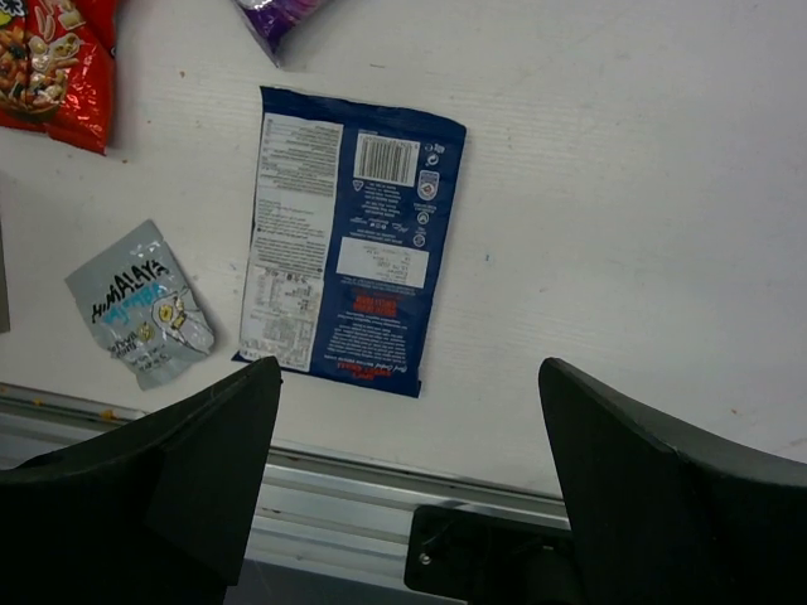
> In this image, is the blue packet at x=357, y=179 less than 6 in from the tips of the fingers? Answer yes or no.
no
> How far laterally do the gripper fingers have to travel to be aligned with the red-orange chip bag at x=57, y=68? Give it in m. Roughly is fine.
left 0.23 m
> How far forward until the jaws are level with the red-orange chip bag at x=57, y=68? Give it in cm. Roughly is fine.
about 24 cm
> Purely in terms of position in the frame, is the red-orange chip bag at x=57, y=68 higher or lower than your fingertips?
higher
